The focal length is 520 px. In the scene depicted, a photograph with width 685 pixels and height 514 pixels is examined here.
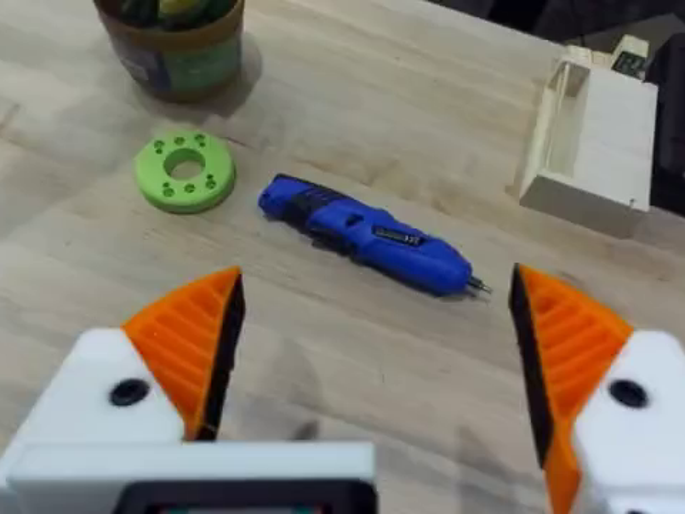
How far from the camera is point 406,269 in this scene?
45.8cm

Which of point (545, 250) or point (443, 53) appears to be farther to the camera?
point (443, 53)

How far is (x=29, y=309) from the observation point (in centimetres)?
44.7

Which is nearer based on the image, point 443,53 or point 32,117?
point 32,117

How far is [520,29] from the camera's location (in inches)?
64.57

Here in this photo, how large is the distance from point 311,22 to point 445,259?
1.206 feet

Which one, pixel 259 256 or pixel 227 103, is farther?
pixel 227 103

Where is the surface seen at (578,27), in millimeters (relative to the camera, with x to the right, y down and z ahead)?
(979, -951, 2104)

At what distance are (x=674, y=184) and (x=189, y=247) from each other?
1.575 ft

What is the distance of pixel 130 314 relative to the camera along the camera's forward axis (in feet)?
1.488

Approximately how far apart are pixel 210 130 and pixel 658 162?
18.14 inches

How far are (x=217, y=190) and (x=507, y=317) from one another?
0.294 m

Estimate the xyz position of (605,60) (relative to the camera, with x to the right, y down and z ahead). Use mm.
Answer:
(310, -232, 598)

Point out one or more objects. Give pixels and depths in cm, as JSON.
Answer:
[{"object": "screwdriver", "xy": [367, 236], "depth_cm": 46.0}]

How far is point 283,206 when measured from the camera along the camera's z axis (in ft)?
1.574

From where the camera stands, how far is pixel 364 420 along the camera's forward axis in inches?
16.81

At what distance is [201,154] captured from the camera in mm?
511

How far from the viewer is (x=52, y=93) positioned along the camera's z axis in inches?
21.74
